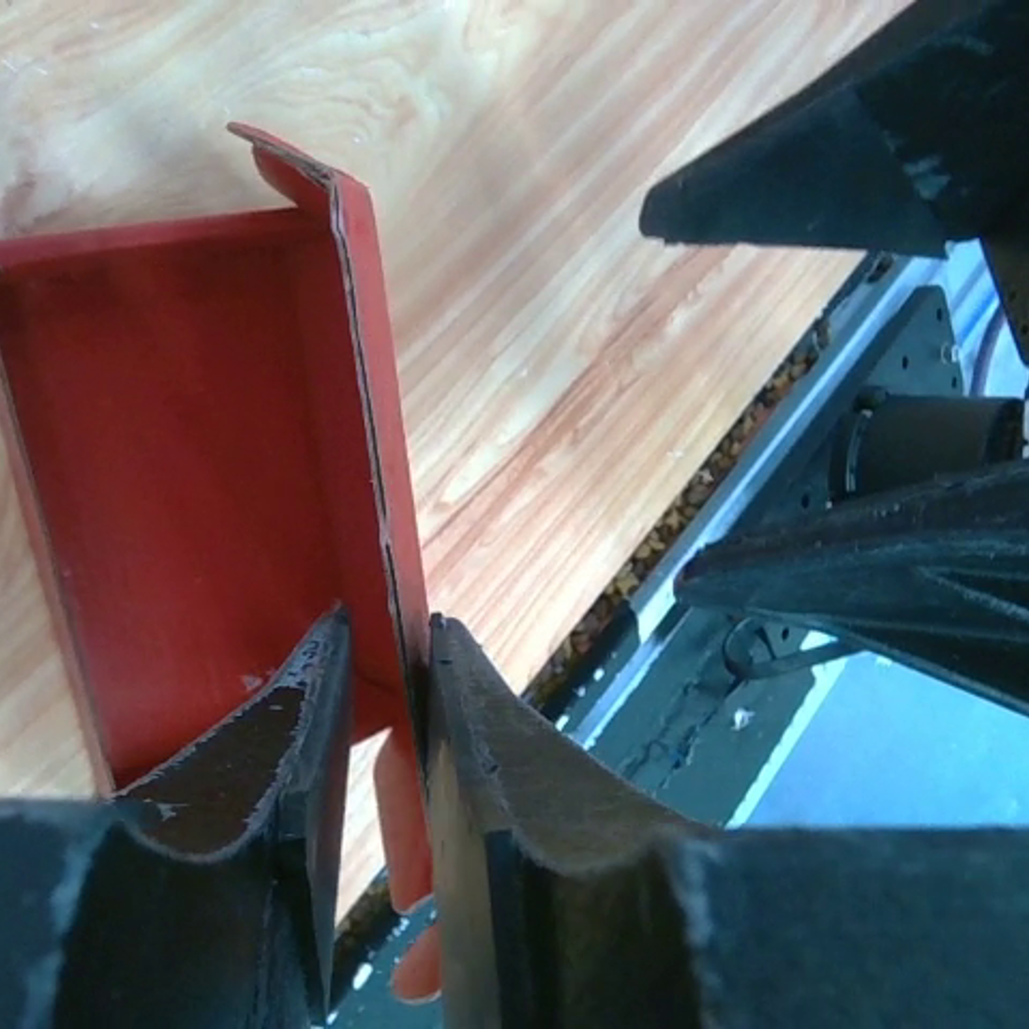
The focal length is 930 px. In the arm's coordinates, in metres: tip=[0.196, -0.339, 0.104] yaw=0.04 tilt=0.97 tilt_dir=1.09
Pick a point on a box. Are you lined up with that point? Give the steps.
Box: at (189, 344)
Spot straight below the gripper: (179, 569)
Error right in the image ≈ 0.002 m
Error up in the image ≈ 0.052 m
Image right, in the arm's axes = (cos(yaw), sin(yaw)) = (cos(0.04), sin(0.04)) = (0.999, 0.040)
Image up, in the arm's axes = (-sin(yaw), cos(yaw)) = (-0.040, 0.999)
Move = error right × image right + error up × image up = 0.002 × (0.999, 0.040) + 0.052 × (-0.040, 0.999) = (0.000, 0.052) m
New position = tip + move = (0.196, -0.339) + (0.000, 0.052) = (0.196, -0.287) m
Distance to move = √(0.000² + 0.052²) = 0.052 m
Lined up (within 0.02 m)? 0.052 ≥ 0.02, so no
